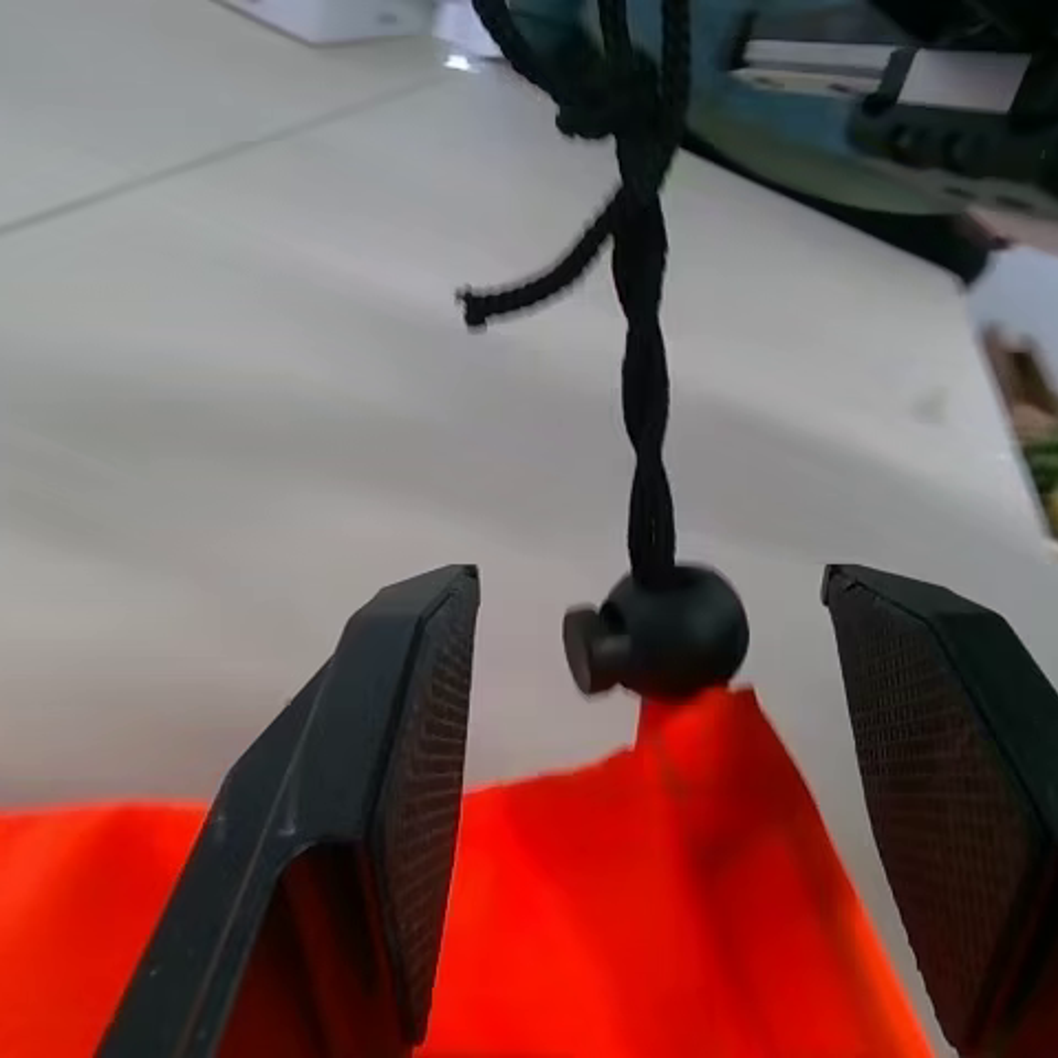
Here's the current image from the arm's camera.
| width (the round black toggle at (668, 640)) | 1.4 cm |
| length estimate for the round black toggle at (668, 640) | 2.4 cm |
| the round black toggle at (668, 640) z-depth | 10.8 cm |
